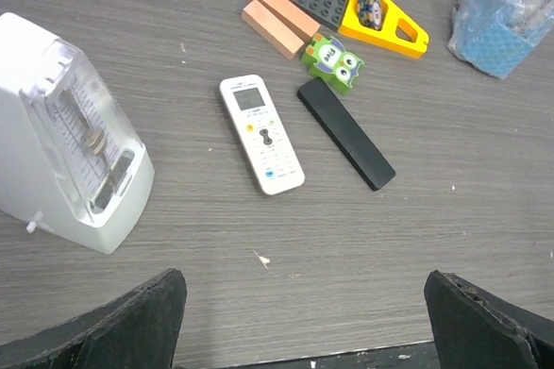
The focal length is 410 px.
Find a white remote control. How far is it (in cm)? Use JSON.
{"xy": [246, 99], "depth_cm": 42.7}
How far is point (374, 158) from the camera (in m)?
0.490
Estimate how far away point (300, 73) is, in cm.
48.8
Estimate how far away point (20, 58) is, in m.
0.190
